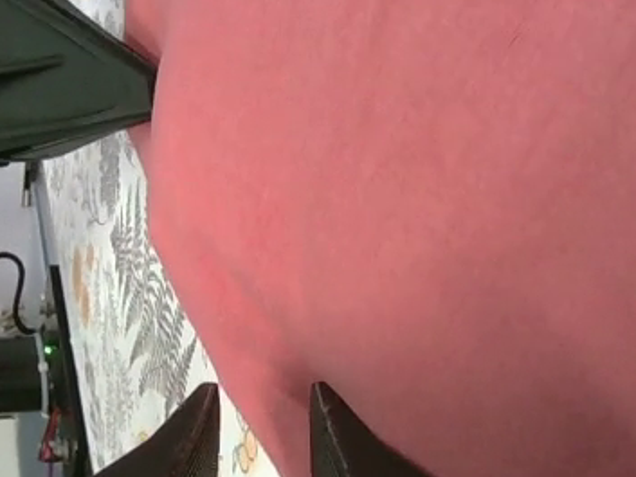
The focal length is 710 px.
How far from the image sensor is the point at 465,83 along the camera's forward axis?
0.113 m

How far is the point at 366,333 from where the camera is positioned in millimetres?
134

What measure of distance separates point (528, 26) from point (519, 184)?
0.071 ft

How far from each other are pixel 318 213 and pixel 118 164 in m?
0.255

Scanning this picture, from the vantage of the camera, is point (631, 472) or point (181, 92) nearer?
point (631, 472)

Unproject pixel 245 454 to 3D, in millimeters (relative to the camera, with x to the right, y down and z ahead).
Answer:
(-22, 66, 211)

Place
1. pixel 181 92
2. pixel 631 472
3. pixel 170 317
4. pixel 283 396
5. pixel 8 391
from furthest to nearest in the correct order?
pixel 8 391
pixel 170 317
pixel 181 92
pixel 283 396
pixel 631 472

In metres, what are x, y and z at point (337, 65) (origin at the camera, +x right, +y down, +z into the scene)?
(0.004, -0.033, 0.139)

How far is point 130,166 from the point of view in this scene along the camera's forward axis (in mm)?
351

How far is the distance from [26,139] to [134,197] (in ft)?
0.343

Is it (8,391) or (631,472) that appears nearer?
(631,472)

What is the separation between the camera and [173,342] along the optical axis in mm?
280

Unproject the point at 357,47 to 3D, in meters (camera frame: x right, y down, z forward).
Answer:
(0.007, -0.035, 0.134)

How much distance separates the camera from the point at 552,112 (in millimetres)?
100

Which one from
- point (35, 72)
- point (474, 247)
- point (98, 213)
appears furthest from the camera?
point (98, 213)

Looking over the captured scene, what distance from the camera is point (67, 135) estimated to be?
0.243 meters

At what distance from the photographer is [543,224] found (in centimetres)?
10.1

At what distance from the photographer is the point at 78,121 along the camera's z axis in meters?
0.231

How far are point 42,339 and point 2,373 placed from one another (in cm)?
4.3

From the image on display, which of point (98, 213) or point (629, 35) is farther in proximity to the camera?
point (98, 213)

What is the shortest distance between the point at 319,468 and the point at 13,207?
739 mm

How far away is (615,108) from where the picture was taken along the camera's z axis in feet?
0.302

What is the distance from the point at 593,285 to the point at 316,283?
0.209 ft
